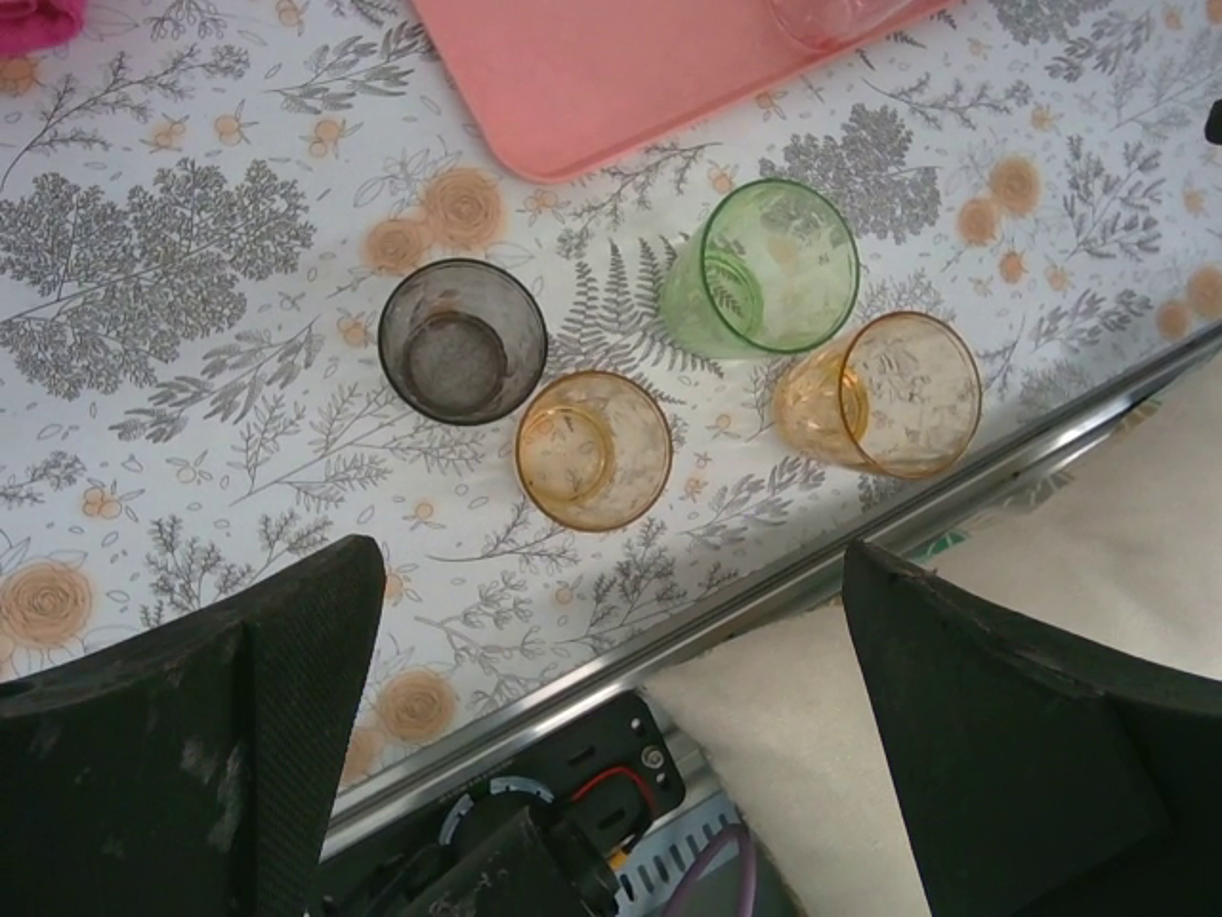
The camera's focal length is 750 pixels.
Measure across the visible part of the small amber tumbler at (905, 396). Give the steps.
Physical size ≈ 9.7 cm
Edge pixels: (803, 451), (973, 361)
Size in the image = √((973 − 803)² + (451 − 361)²) = 192 px
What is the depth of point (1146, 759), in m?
0.069
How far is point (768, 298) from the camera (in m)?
0.437
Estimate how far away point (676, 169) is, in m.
0.435
